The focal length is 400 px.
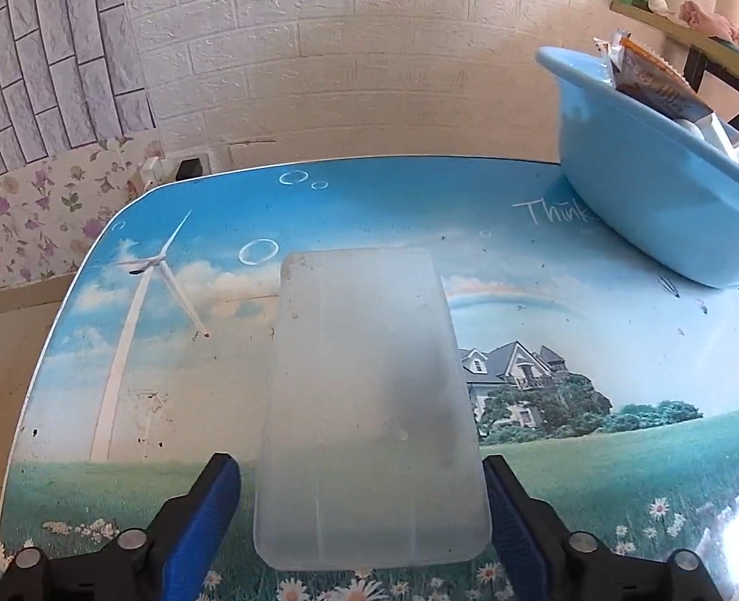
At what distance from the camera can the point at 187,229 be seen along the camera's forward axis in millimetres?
220

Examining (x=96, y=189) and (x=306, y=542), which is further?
(x=96, y=189)

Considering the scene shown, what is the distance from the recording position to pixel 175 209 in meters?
0.239

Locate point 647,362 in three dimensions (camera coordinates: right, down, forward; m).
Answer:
(0.133, 0.024, 0.152)

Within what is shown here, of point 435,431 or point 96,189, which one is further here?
point 96,189

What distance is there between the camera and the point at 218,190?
25.1cm

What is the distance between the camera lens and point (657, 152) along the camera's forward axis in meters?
0.149

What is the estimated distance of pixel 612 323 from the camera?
0.169m

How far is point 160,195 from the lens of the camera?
255mm

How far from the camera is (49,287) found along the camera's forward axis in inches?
34.98

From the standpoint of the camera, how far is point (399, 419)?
4.12 inches

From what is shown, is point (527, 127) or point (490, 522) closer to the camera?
point (490, 522)

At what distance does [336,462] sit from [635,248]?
0.765 feet

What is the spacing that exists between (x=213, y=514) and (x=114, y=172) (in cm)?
88.3

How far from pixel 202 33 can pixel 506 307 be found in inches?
27.57

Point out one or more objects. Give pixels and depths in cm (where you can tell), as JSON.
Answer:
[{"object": "clear plastic box", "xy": [367, 408]}, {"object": "basin", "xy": [669, 196], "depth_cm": 16.1}]

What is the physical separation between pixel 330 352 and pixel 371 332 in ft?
0.050

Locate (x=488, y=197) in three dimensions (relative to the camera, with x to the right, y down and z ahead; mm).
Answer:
(76, -67, 241)
